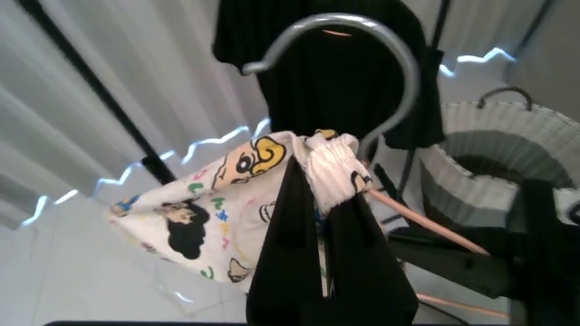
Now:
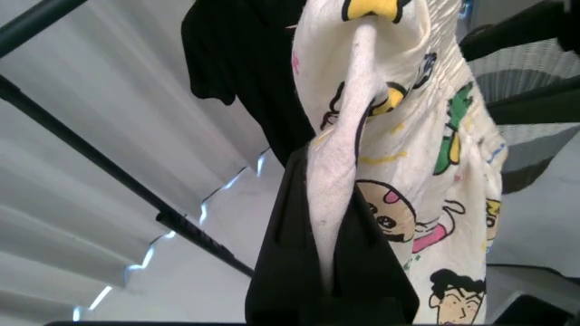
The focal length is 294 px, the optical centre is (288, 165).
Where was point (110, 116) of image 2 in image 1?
[127, 32]
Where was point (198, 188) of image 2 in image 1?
[193, 132]
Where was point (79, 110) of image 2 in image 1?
[98, 15]
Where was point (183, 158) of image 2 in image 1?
[186, 97]
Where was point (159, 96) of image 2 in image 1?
[182, 29]
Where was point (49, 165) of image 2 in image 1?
[52, 59]
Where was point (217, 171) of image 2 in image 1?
[215, 123]
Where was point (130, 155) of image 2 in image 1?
[136, 77]
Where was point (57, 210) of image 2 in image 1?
[49, 104]
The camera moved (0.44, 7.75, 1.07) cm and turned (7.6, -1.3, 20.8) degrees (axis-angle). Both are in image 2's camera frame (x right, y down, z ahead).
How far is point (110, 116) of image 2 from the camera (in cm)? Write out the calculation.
In image 1: (127, 32)
Lens distortion: small
With the camera's turn undone = (127, 32) rotated by (-7.6, 1.3, -20.8) degrees = (113, 137)
Shift in y = 137 - 116 = 21 px
Pixels from centre = 137 - 165 = -28 px
Depth = (focal length * move down - pixels from centre * move ahead) / shift = (294 * 7.75 - (-28) * 1.07) / 21 = (2278.5 - (-29.96)) / 21 = 2308.46 / 21 = 109.9 cm
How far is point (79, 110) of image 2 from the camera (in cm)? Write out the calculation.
In image 1: (98, 15)
Lens distortion: small
With the camera's turn undone = (98, 15) rotated by (-7.6, 1.3, -20.8) degrees = (83, 132)
Shift in y = 132 - 110 = 22 px
Pixels from centre = 132 - 165 = -33 px
Depth = (focal length * move down - pixels from centre * move ahead) / shift = (294 * 7.75 - (-33) * 1.07) / 22 = (2278.5 - (-35.31)) / 22 = 2313.81 / 22 = 105.2 cm
